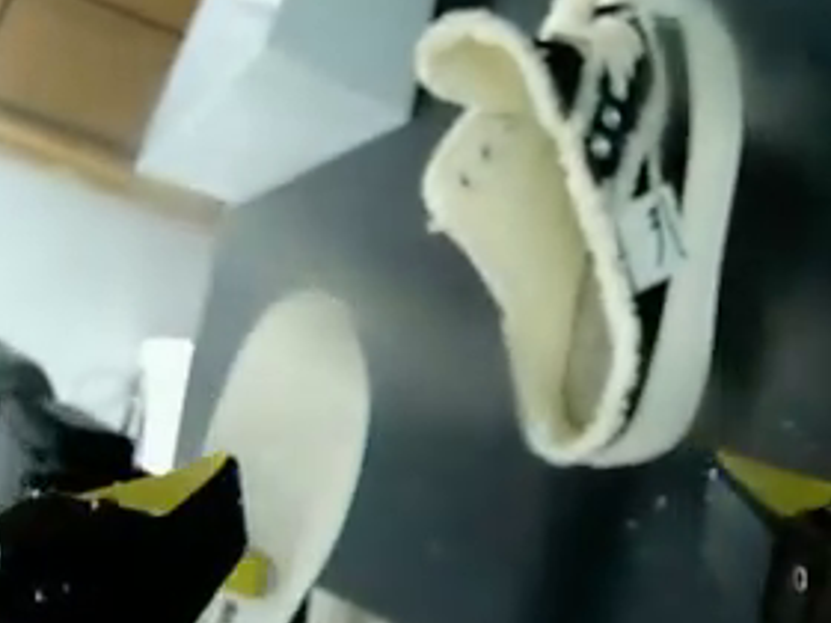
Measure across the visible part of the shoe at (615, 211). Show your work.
Actual size ≈ 13.5 cm
Endpoints: (432, 220), (729, 207)
Size in pixels = √((729 − 432)² + (220 − 207)²) = 297 px
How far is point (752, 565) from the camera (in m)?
0.081
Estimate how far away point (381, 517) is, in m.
0.385
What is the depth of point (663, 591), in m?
0.236
